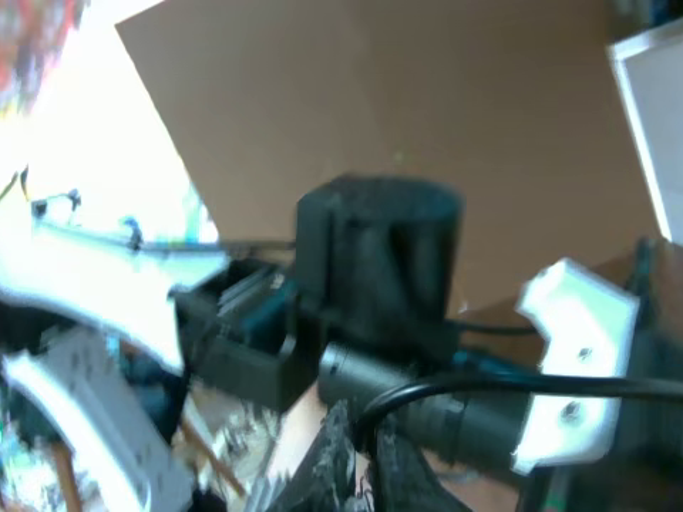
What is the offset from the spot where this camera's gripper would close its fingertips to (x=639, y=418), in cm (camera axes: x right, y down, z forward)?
(7.4, 0.9, 2.4)

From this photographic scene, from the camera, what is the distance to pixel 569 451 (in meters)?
0.13

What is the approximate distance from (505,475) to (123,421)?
0.35 metres

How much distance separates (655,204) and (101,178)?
2.50 m

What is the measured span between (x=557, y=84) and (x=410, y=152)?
28.4 cm

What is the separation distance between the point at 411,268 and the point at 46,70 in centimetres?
281.4

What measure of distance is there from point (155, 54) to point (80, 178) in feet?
6.41

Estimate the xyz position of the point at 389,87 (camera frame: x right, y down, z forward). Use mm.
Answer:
(87, -303, 825)

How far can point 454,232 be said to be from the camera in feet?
0.64

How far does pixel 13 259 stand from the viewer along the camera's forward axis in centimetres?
33.4

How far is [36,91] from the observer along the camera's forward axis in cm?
241.8

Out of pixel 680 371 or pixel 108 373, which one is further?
pixel 108 373

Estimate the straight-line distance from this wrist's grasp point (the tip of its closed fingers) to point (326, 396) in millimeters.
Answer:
138

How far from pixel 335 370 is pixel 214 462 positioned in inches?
83.60

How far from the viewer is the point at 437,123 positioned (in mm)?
831

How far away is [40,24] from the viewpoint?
2328mm

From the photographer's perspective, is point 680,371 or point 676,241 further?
point 676,241

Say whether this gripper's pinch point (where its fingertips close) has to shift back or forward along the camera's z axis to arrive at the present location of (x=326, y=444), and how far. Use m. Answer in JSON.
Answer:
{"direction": "back", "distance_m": 0.021}

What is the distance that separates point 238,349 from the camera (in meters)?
0.23

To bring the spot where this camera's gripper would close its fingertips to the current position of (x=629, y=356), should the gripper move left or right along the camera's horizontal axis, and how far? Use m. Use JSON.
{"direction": "right", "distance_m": 0.078}

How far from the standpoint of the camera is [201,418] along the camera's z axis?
2.53 m

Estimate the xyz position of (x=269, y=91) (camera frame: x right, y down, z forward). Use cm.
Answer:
(-12.9, -29.9, 84.8)

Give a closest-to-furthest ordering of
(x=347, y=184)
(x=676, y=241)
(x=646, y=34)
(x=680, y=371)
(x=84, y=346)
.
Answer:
(x=680, y=371)
(x=347, y=184)
(x=84, y=346)
(x=646, y=34)
(x=676, y=241)

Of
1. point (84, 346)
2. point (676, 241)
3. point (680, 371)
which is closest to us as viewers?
point (680, 371)

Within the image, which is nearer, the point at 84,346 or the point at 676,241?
the point at 84,346

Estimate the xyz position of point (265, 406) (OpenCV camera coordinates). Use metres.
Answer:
(-0.038, 0.076, 0.237)

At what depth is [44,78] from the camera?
2396mm
